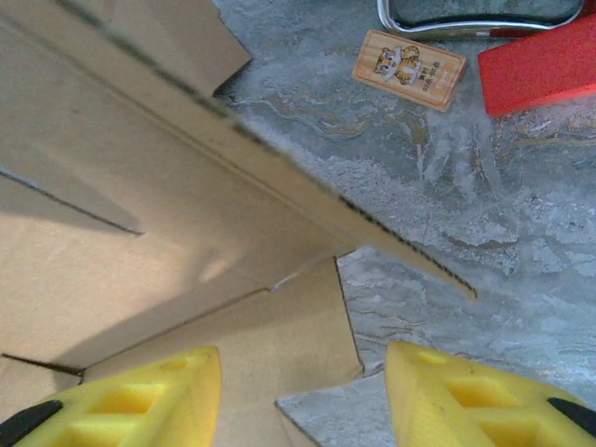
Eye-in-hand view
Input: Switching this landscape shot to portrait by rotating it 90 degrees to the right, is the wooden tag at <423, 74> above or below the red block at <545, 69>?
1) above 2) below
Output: 1) above
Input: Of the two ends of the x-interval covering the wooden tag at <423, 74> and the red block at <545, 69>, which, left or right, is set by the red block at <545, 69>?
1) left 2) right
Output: 2) right
